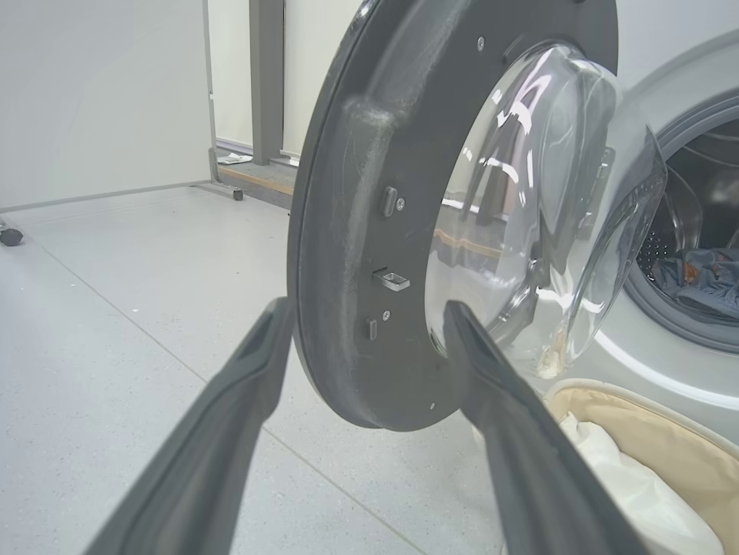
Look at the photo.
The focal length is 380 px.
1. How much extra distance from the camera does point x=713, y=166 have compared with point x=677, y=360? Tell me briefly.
Close to 11.7cm.
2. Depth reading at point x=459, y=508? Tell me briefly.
Close to 52.4cm.
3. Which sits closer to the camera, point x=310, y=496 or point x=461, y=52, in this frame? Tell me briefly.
The closer one is point x=461, y=52.
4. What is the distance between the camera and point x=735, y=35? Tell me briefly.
Looks like 34.5cm.
